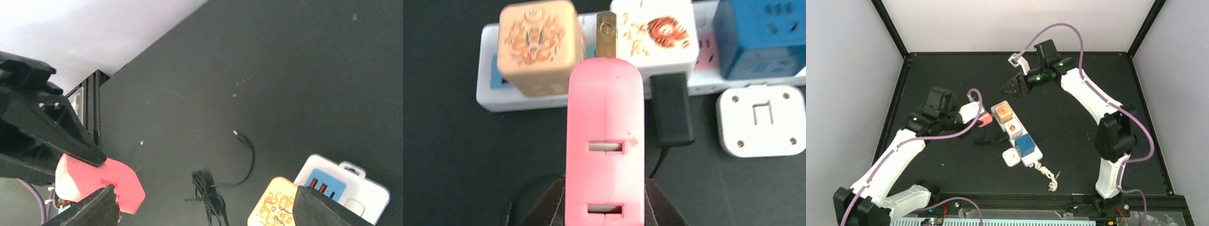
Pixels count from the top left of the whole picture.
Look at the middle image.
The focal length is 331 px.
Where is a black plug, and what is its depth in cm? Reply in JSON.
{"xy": [670, 110], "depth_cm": 22.5}
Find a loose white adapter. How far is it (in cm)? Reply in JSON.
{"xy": [762, 121], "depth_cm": 26.3}
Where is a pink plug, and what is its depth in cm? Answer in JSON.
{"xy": [603, 140], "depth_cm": 6.9}
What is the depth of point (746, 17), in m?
0.221
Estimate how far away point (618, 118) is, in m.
0.070
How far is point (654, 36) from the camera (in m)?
0.223
